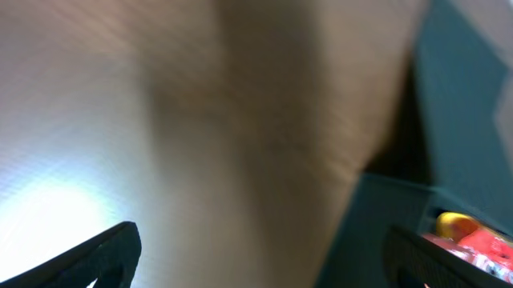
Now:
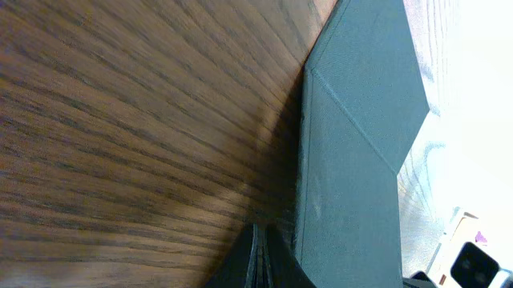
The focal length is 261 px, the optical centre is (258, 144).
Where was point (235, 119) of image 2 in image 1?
[395, 60]
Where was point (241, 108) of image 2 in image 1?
[397, 56]
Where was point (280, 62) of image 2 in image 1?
[408, 40]
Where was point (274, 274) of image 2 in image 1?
on the gripper
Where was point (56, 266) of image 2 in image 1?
[351, 95]
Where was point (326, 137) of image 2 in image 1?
[434, 73]
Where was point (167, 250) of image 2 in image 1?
[375, 106]
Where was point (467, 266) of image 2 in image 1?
out of view
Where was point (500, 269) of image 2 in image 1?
out of view
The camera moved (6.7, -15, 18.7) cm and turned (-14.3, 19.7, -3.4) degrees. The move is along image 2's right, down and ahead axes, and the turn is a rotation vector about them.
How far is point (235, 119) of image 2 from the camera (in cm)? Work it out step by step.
Match in image 1: (395, 60)
Lens distortion: small
Without the rotation = (395, 60) rotated by (14.3, -19.7, 3.4) degrees = (309, 1)
Shift in y = 1 - 119 = -118 px
Pixels from centre = 1 - 144 = -143 px
Depth = (focal length × move down - pixels from centre × move ahead) / shift = (261 × (-15) - (-143) × 18.7) / (-118) = (-3915 - (-2674.1)) / (-118) = -1240.9 / (-118) = 10.5 cm
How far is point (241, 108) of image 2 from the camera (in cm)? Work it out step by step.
Match in image 1: (397, 56)
Lens distortion: small
Without the rotation = (397, 56) rotated by (14.3, -19.7, 3.4) degrees = (312, -3)
Shift in y = -3 - 108 = -111 px
Pixels from centre = -3 - 144 = -147 px
Depth = (focal length × move down - pixels from centre × move ahead) / shift = (261 × (-15) - (-147) × 18.7) / (-111) = (-3915 - (-2748.9)) / (-111) = -1166.1 / (-111) = 10.5 cm
